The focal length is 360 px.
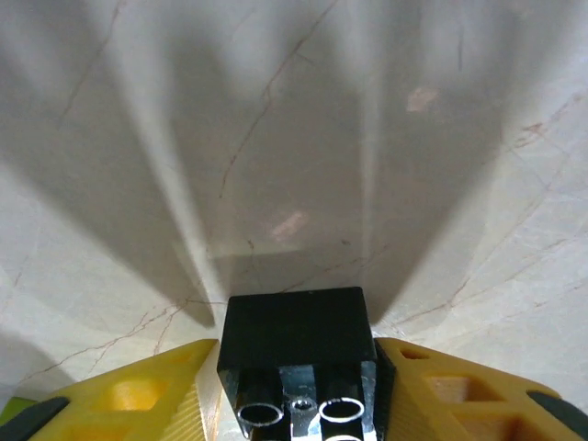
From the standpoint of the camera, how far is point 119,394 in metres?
0.07

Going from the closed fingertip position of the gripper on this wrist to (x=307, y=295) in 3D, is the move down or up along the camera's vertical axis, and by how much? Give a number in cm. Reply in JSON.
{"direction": "up", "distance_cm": 1.8}

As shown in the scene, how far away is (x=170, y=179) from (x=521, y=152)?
0.06m

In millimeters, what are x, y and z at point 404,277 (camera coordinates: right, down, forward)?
(26, 13, 82)

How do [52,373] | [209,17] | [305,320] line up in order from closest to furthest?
[209,17] < [305,320] < [52,373]

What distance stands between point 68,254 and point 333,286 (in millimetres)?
59

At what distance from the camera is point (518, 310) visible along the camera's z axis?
0.09 meters

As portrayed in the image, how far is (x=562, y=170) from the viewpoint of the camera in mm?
66

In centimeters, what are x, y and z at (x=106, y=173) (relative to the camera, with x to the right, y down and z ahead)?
(-3.4, -0.9, 6.6)

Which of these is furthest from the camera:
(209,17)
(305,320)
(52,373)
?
(52,373)

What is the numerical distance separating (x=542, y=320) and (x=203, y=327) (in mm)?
87

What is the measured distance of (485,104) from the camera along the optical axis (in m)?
0.06

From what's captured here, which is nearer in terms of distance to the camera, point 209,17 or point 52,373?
point 209,17

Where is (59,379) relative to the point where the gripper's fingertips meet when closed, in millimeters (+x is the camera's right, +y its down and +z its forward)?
(-70, 12, 14)

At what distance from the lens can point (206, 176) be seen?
0.218 feet

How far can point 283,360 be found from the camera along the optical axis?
0.07m

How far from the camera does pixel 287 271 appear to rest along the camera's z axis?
81mm

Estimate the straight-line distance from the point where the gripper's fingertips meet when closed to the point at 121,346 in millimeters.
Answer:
47

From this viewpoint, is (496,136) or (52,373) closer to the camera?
(496,136)

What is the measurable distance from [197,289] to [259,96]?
47 mm

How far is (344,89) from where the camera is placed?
0.188ft

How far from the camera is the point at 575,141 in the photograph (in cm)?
6.3

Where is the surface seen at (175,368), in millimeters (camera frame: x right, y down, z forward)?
(-23, 30, 73)

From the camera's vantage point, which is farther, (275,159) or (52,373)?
(52,373)

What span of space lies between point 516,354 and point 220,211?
92 mm

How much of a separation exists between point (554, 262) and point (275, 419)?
0.07 metres

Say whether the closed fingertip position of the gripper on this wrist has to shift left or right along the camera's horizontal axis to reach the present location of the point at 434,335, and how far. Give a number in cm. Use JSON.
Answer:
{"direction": "right", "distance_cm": 3.7}
